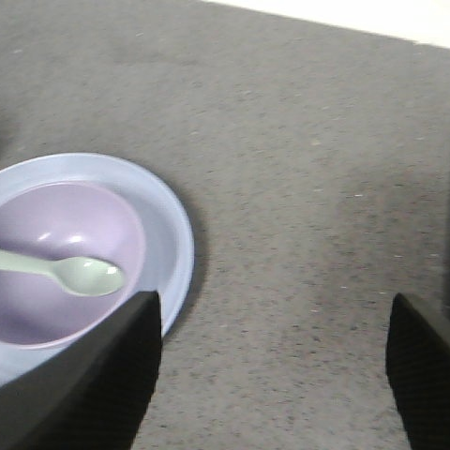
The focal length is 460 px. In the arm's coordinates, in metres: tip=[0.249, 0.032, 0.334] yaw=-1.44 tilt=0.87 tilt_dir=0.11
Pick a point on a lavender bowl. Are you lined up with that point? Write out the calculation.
Lavender bowl: at (56, 220)
Spot straight below the gripper: (258, 416)
Error right in the image ≈ -0.178 m
Error up in the image ≈ 0.149 m
Image right, in the arm's axes = (cos(yaw), sin(yaw)) = (cos(-1.44), sin(-1.44)) = (0.130, -0.991)
Image up, in the arm's axes = (-sin(yaw), cos(yaw)) = (0.991, 0.130)
Move = error right × image right + error up × image up = -0.178 × (0.130, -0.991) + 0.149 × (0.991, 0.130) = (0.125, 0.196) m
Target = tip + move = (0.249, 0.032) + (0.125, 0.196) = (0.374, 0.228) m
Distance to move = √(0.125² + 0.196²) = 0.232 m
Lined up (within 0.02 m)? 0.232 ≥ 0.02, so no
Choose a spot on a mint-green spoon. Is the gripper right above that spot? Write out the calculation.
Mint-green spoon: at (85, 277)
Spot straight below the gripper: (258, 416)
Error right in the image ≈ -0.144 m
Error up in the image ≈ 0.101 m
Image right, in the arm's axes = (cos(yaw), sin(yaw)) = (cos(-1.44), sin(-1.44)) = (0.130, -0.991)
Image up, in the arm's axes = (-sin(yaw), cos(yaw)) = (0.991, 0.130)
Move = error right × image right + error up × image up = -0.144 × (0.130, -0.991) + 0.101 × (0.991, 0.130) = (0.081, 0.156) m
Target = tip + move = (0.249, 0.032) + (0.081, 0.156) = (0.330, 0.188) m
Distance to move = √(0.081² + 0.156²) = 0.176 m
Lined up (within 0.02 m)? 0.176 ≥ 0.02, so no
